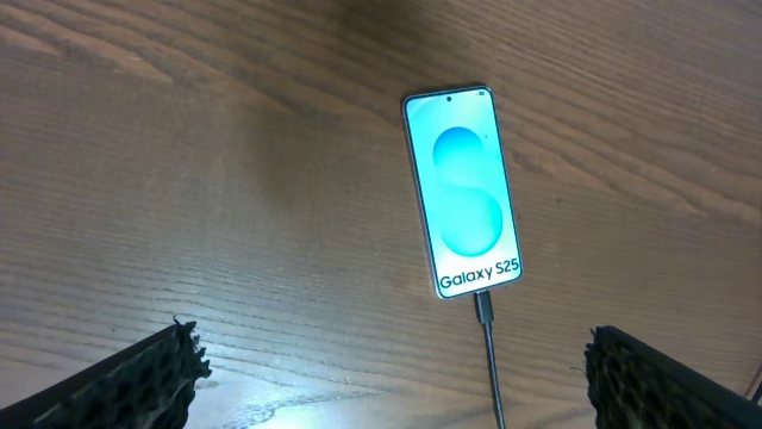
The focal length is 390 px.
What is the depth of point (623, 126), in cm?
32.2
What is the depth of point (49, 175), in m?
0.221
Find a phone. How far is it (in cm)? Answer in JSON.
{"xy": [450, 114], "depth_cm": 27.4}
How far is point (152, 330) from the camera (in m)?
0.237
